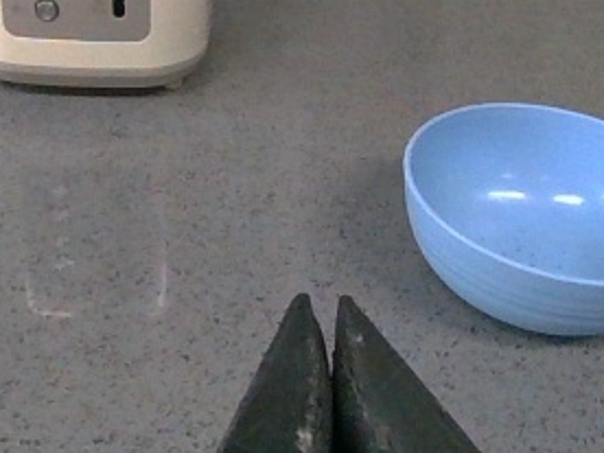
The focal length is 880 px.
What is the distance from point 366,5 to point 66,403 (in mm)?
434

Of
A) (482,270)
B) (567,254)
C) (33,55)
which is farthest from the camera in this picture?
(33,55)

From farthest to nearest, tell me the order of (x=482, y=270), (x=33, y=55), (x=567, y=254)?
(x=33, y=55) → (x=567, y=254) → (x=482, y=270)

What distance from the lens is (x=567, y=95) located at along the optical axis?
578mm

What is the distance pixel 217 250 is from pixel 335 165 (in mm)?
101

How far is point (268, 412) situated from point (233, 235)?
13.72 inches

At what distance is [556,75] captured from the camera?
1.972ft

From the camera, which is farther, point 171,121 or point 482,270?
point 171,121

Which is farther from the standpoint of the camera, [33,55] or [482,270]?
[33,55]

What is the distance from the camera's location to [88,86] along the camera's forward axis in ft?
1.675

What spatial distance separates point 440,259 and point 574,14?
0.396m

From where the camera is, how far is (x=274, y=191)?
46.0 cm

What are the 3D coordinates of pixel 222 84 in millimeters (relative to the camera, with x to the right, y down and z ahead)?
(-51, -91, 548)

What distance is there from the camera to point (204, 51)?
53.3 centimetres

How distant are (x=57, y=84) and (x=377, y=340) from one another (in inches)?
17.87

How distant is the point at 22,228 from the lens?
16.39 inches

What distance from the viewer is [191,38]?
1.671 feet

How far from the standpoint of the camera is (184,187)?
455mm

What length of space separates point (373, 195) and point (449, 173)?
0.156 ft

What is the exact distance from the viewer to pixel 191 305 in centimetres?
38.7

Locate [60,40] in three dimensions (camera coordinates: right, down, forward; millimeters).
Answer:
(-139, -107, 485)

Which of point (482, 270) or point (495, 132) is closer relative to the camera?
point (482, 270)

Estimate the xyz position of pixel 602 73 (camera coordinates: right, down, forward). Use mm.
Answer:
(206, -106, 610)
